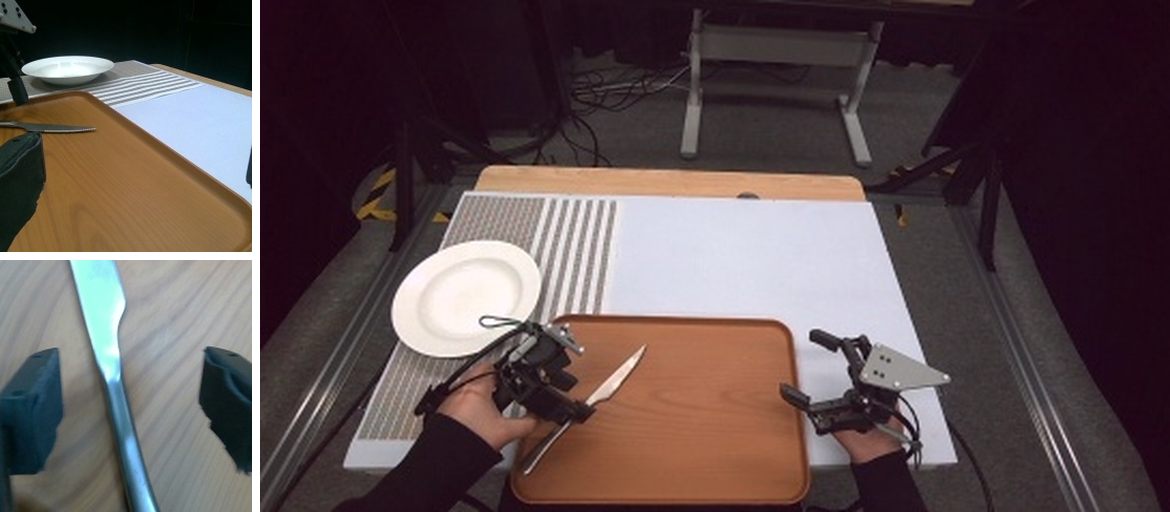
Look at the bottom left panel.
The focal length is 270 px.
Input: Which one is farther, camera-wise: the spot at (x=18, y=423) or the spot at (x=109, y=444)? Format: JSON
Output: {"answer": "spot at (x=109, y=444)"}
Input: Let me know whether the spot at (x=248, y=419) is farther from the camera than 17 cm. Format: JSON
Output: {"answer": false}
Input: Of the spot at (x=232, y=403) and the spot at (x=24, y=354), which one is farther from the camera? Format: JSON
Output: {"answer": "spot at (x=24, y=354)"}
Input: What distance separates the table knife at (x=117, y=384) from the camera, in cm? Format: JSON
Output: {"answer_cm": 13.5}
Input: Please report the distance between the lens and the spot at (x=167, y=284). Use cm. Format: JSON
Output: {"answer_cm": 14.3}
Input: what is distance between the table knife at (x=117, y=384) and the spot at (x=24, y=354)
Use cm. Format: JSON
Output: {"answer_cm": 4.6}
